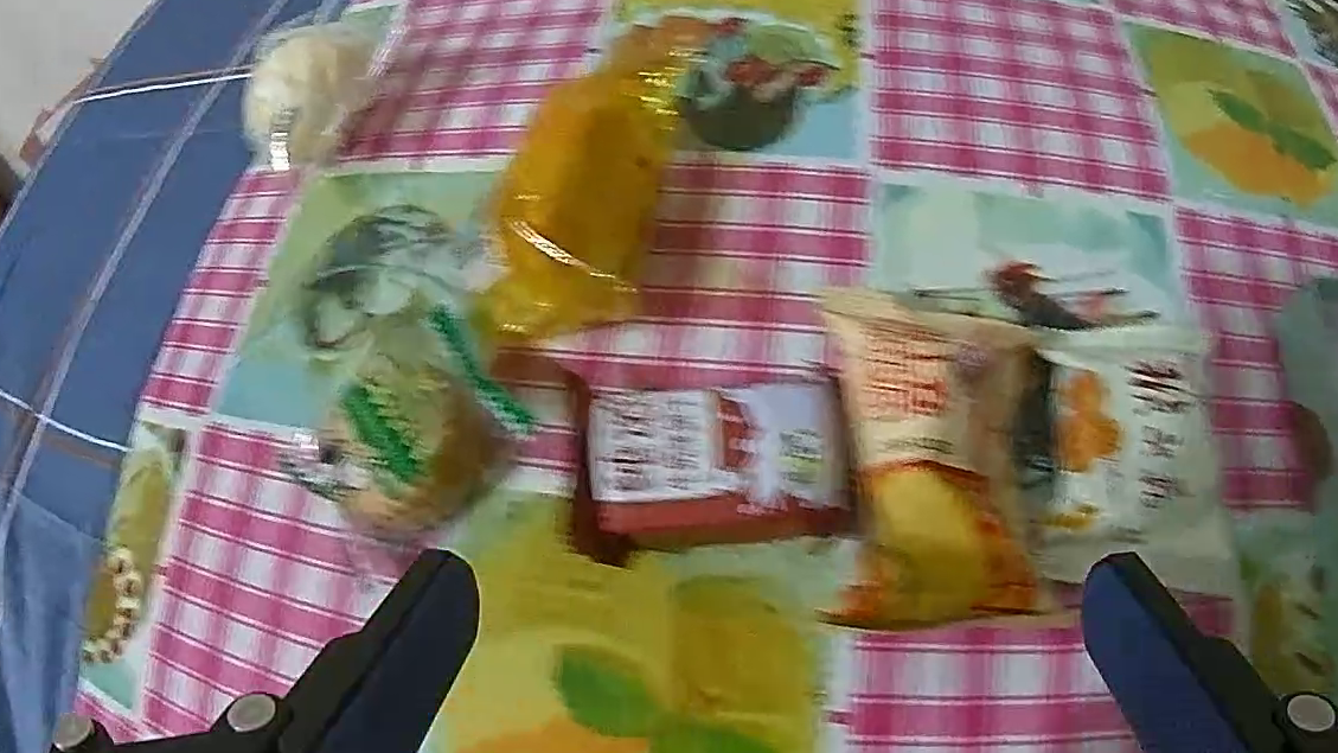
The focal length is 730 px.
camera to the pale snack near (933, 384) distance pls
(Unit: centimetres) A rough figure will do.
18
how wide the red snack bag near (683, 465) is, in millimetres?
41
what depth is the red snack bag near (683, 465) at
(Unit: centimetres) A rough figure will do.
19
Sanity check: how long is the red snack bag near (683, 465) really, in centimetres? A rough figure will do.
7
